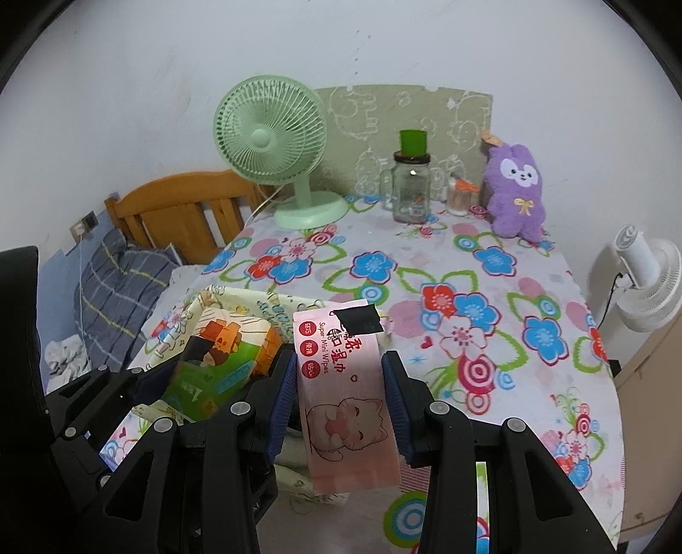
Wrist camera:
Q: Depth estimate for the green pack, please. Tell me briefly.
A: Close to 13.0 centimetres.
